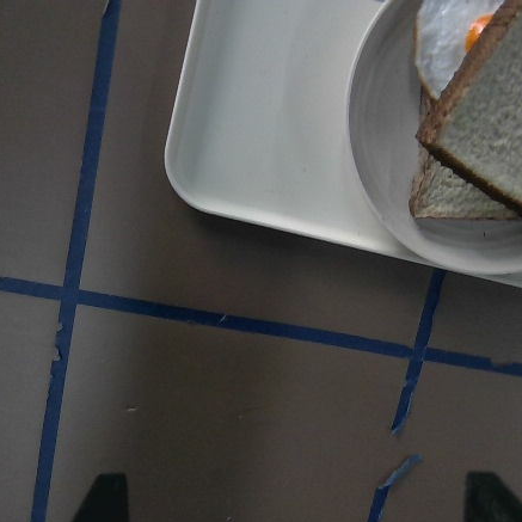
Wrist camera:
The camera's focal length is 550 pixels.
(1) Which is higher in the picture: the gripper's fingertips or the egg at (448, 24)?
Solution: the egg at (448, 24)
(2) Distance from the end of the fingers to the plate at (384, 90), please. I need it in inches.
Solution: 11.0
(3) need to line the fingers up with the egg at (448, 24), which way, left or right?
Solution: right
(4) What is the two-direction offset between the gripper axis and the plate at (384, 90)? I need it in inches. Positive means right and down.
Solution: (2.9, -6.4)
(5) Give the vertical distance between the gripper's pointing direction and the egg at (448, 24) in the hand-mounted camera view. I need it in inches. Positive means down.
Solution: -7.8
